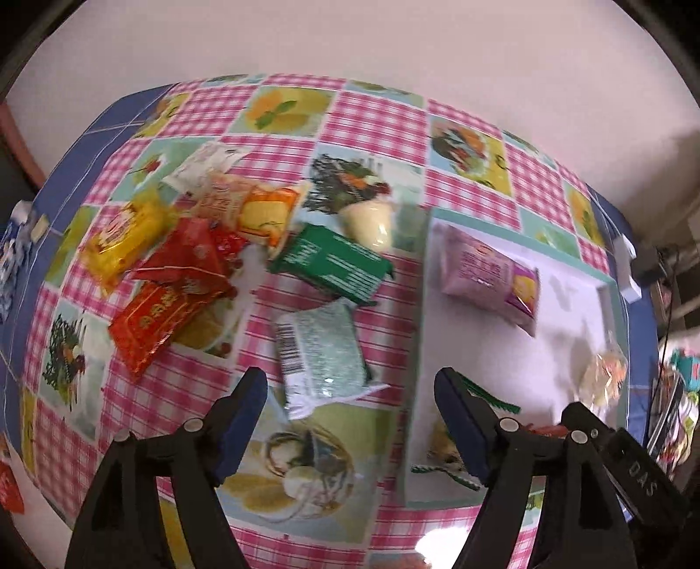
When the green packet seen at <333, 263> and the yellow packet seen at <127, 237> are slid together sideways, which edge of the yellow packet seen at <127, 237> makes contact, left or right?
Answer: Right.
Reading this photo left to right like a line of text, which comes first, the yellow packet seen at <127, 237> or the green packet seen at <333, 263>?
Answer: The yellow packet.
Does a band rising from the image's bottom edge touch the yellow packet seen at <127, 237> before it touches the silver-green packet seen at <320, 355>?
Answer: No.
